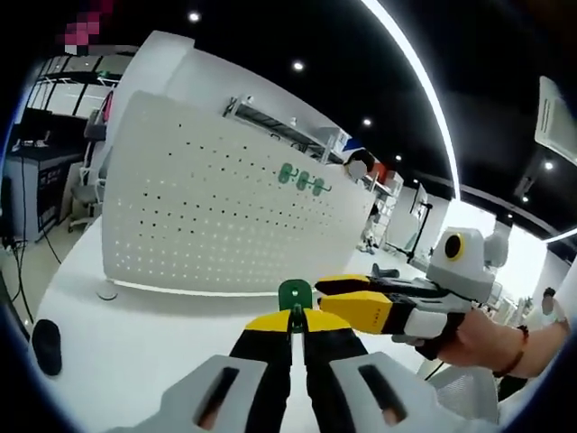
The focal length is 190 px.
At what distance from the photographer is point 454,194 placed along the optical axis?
402.4 centimetres

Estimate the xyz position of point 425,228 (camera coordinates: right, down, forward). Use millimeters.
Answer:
(3823, 228, 4521)

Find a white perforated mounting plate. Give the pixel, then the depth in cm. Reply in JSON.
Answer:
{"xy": [225, 207], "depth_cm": 35.1}

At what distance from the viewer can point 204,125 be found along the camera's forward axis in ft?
0.896

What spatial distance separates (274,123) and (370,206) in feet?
7.287

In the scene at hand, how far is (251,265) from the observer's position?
0.430 m

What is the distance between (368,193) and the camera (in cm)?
58.5

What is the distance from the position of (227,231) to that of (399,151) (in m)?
4.652

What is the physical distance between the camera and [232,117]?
71.91 inches

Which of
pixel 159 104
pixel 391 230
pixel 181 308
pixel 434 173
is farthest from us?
pixel 391 230

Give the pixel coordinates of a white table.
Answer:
[135,343]

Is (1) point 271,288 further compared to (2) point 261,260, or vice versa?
(1) point 271,288

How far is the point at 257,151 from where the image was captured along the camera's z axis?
345 mm

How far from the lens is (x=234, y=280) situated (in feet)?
1.374

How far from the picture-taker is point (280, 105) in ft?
8.798

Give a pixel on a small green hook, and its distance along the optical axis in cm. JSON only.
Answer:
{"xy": [295, 293], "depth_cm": 13.5}

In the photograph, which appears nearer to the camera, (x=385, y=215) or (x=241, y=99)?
(x=241, y=99)

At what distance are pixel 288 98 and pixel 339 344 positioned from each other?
3.363 meters

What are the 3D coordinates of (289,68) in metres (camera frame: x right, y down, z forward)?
(-0.050, -2.370, 2.266)

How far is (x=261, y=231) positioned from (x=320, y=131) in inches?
126.05
